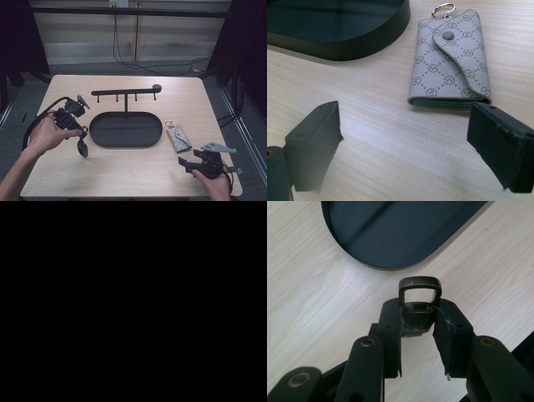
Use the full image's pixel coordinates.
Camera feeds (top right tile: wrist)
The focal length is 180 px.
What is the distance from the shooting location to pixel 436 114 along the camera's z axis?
160 mm

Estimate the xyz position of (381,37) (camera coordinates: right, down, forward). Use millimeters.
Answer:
(-22, -69, 199)

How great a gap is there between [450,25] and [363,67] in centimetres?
9.9

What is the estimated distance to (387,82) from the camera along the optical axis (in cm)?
18.5

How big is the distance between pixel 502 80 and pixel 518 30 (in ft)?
0.234

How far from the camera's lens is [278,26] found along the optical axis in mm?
272

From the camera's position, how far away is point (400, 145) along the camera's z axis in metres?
0.150

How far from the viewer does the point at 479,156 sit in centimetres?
13.8

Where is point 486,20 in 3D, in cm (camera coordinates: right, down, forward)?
(9.8, -9.2, 21.5)

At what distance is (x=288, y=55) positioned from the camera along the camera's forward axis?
0.231m

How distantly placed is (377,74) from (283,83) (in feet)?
0.378

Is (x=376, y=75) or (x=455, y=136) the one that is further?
(x=376, y=75)

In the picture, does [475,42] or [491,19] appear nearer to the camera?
[475,42]

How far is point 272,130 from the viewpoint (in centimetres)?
17.2

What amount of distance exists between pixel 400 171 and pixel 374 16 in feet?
0.663

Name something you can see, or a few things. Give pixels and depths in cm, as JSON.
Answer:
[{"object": "beige patterned key pouch", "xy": [450, 63], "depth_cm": 15.8}, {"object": "tray", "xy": [336, 46], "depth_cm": 19.2}]

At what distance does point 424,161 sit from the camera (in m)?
0.141

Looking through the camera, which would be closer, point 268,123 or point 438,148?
point 438,148
